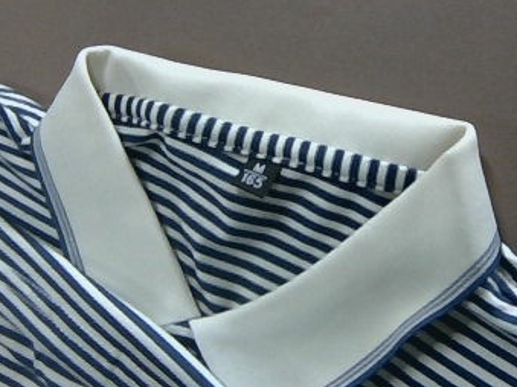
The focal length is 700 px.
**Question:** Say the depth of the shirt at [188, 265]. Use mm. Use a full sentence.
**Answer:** Seen from the camera, the shirt at [188, 265] lies at a depth of 265 mm.

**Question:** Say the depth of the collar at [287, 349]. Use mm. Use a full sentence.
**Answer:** Seen from the camera, the collar at [287, 349] lies at a depth of 239 mm.

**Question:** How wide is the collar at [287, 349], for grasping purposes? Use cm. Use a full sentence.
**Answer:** The span of the collar at [287, 349] from edge to edge is 10.9 cm.

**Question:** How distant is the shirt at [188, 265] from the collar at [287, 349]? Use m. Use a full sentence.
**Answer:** The distance from the collar at [287, 349] to the shirt at [188, 265] is 0.052 m.

